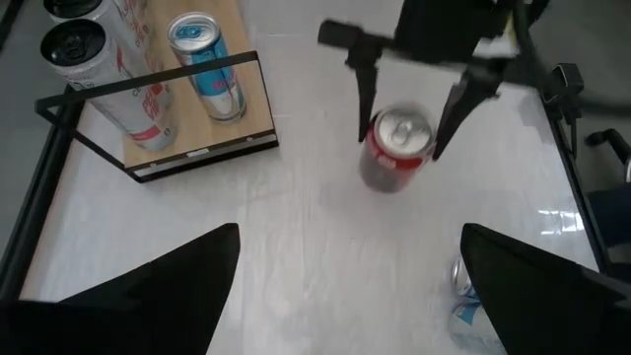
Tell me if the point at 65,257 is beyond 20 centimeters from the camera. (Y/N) Y
